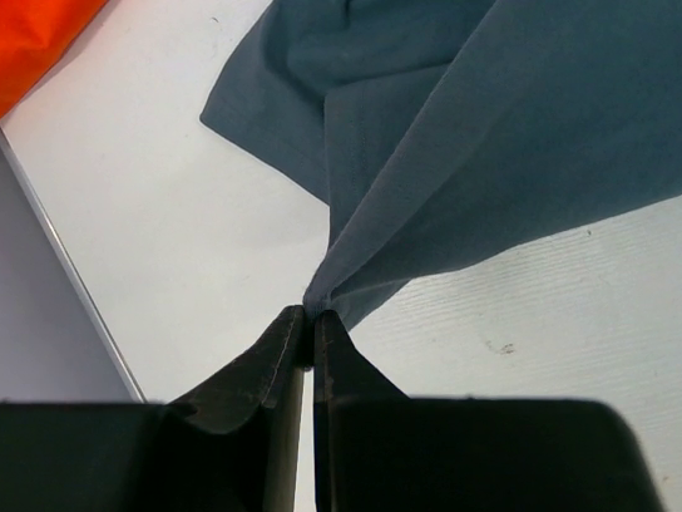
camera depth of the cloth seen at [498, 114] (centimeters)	24
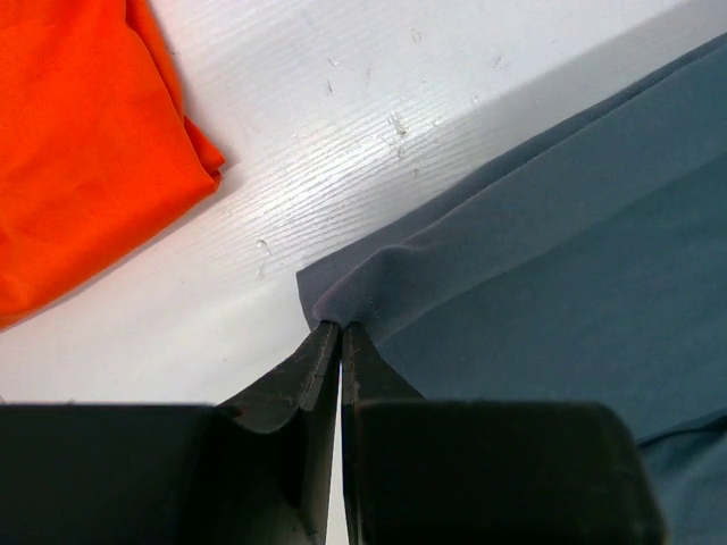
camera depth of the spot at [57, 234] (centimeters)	22
